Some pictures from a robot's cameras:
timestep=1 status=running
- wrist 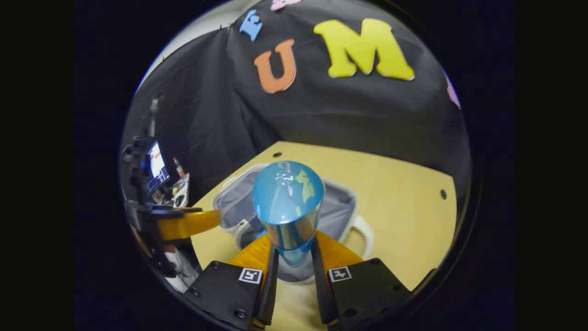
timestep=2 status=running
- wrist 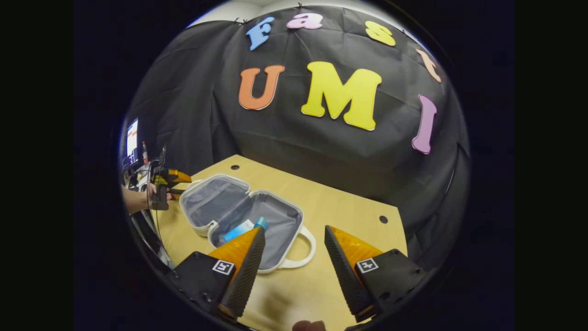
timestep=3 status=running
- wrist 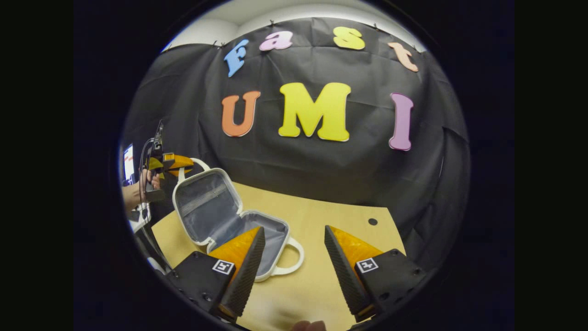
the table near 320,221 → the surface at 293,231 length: 137 mm
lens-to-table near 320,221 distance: 636 mm
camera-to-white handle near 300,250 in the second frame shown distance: 416 mm
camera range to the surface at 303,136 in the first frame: 784 mm
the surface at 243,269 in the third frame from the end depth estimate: 74 mm
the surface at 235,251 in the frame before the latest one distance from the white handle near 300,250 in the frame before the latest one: 373 mm
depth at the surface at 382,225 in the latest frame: 575 mm
